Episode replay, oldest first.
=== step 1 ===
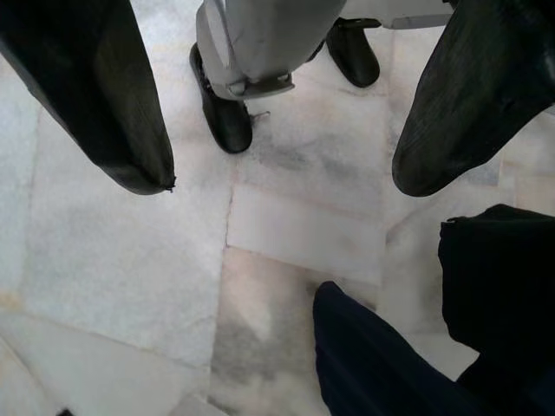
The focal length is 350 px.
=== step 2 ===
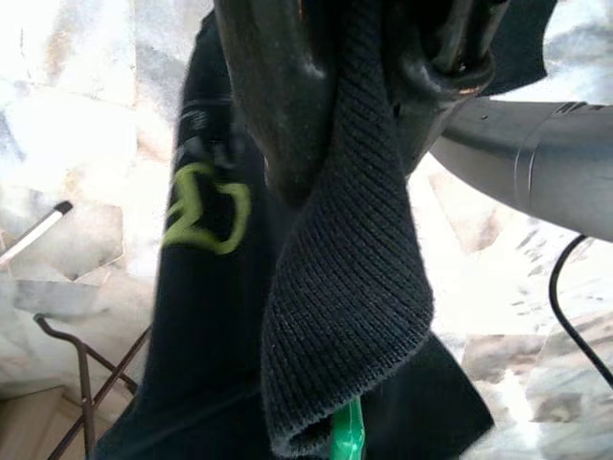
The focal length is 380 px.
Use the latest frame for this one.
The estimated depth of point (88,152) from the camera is 821 millimeters.
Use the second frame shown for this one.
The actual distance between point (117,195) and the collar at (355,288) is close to 956 millimeters.
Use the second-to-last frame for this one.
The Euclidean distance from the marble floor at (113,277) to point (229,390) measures 278 millimeters.
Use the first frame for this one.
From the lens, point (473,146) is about 72 millimeters away.
